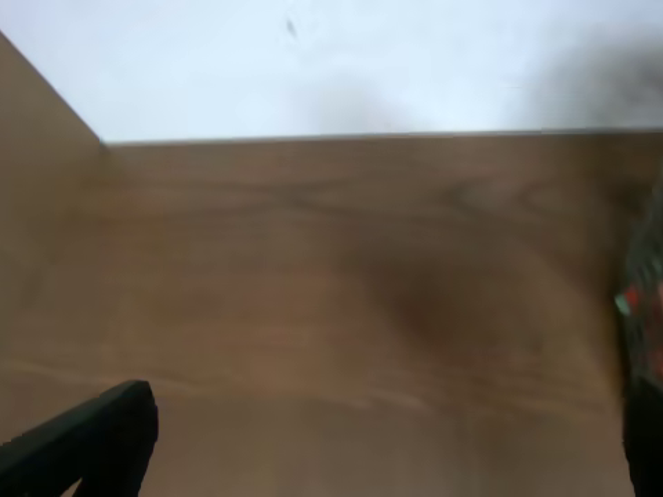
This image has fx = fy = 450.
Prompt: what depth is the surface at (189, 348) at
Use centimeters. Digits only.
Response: 51.2

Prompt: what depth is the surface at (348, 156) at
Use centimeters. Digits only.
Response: 60.7

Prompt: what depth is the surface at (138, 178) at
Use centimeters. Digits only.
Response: 66.9

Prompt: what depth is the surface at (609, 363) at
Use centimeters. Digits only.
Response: 40.6

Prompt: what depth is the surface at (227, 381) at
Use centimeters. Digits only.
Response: 48.3

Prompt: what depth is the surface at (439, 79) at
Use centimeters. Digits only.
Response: 52.2

